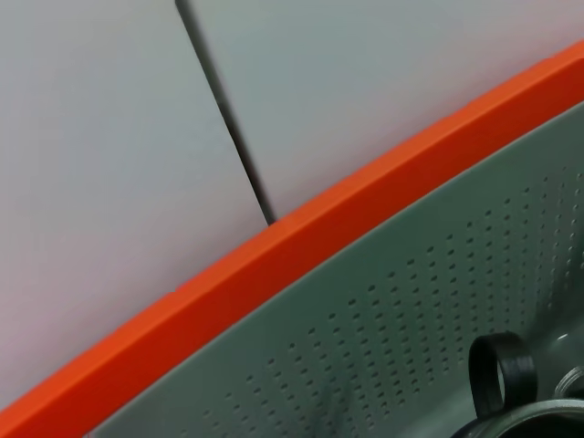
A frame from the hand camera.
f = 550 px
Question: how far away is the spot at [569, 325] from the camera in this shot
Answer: 31.0cm.

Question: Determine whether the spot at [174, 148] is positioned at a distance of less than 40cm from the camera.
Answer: Yes.

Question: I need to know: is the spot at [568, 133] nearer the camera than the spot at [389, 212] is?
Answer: No.

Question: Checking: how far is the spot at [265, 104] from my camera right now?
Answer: 18.3cm.

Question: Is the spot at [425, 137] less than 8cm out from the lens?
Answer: No.

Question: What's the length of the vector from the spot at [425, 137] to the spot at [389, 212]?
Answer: 2.8cm.

